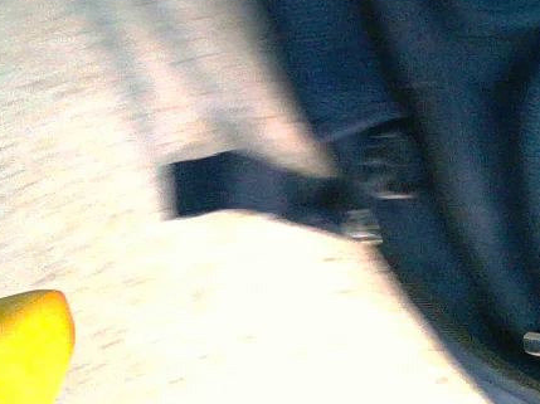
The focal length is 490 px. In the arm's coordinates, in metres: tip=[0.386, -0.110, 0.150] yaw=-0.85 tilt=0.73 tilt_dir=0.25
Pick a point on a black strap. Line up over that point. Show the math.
Black strap: pixel (263, 183)
Spot straight below the gripper: (200, 264)
Error right in the picture ≈ 0.022 m
Error up in the picture ≈ 0.035 m
Picture right, in the arm's axes = (cos(yaw), sin(yaw)) = (cos(-0.85), sin(-0.85)) = (0.660, -0.751)
Picture up, in the arm's axes = (-sin(yaw), cos(yaw)) = (0.751, 0.660)
Move = error right × picture right + error up × picture up = 0.022 × (0.660, -0.751) + 0.035 × (0.751, 0.660) = (0.041, 0.007) m
Goal = tip + move = (0.386, -0.110) + (0.041, 0.007) = (0.427, -0.103) m
Length of the move = √(0.041² + 0.007²) = 0.042 m
Lined up before the move (within 0.02 m)? 0.042 ≥ 0.02, so no
